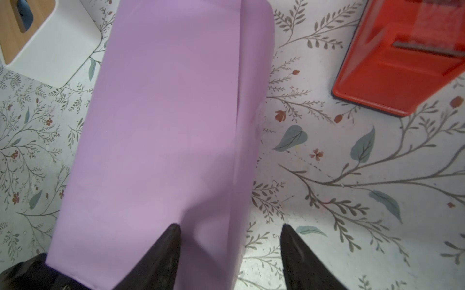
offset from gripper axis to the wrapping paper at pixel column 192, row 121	0.025 m to the left, 0.052 m up
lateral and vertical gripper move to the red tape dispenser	0.102 m to the right, 0.088 m up
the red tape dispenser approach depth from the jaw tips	0.044 m
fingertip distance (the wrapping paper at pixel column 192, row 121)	0.068 m
